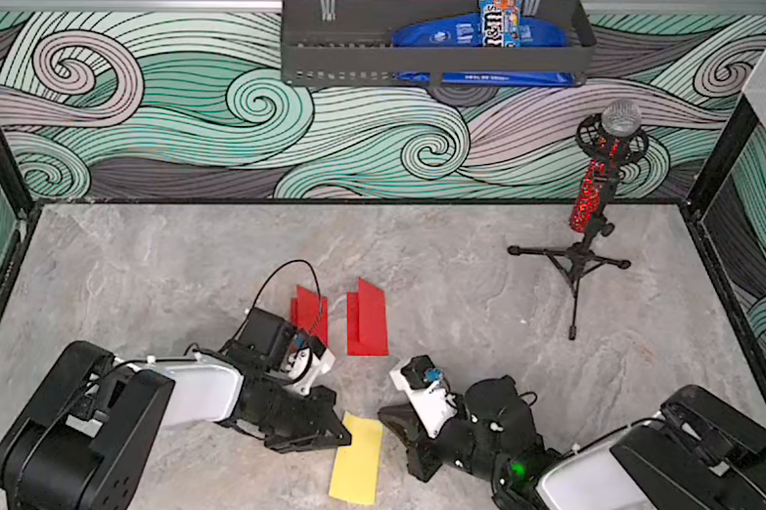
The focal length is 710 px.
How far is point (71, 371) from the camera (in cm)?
55.2
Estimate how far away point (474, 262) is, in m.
1.158
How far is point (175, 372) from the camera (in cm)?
62.5
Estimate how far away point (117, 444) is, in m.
0.519
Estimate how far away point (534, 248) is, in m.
1.163
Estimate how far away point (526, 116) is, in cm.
115.6
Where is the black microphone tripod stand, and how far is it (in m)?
(575, 261), 1.077 m
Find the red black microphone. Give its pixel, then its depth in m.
(614, 137), 0.975 m
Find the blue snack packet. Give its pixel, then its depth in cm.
(499, 20), 91.7 cm
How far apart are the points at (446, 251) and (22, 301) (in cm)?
67.7
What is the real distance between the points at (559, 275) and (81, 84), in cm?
80.4
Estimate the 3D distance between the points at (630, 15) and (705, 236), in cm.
46.0
